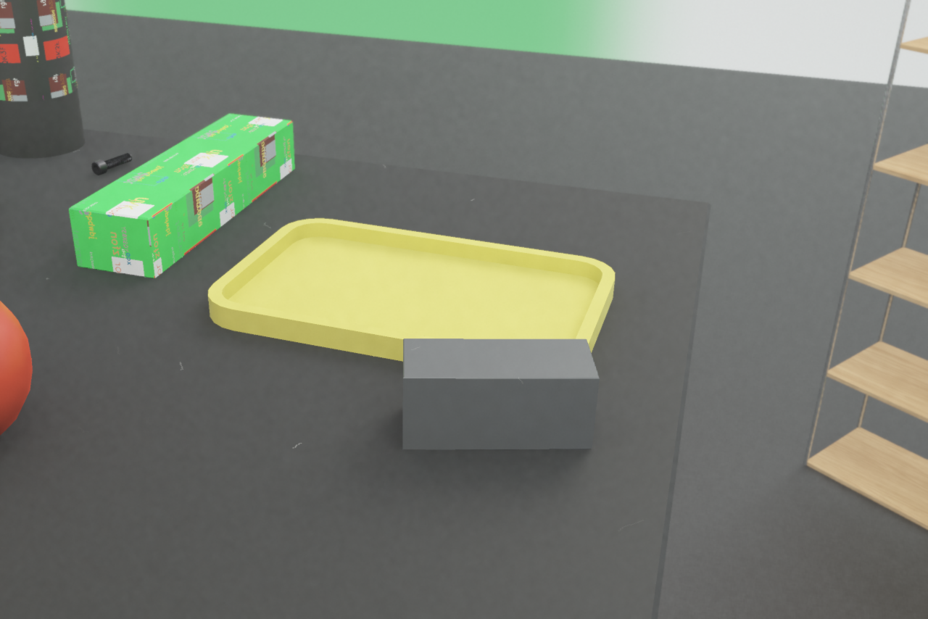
Input: Camera-to-block at <498, 393> range, in inches?
Output: 15.8 in.
Input: Who's closer to the camera, the box at <181, 196> or point <889, 547>?
Output: The box at <181, 196>.
Input: What's the range from the camera to the bolt at <109, 164>, in inches?
Output: 26.8 in.
Input: Is the tray at <406, 289> less than 10 in from the camera? Answer yes or no.
Output: No.
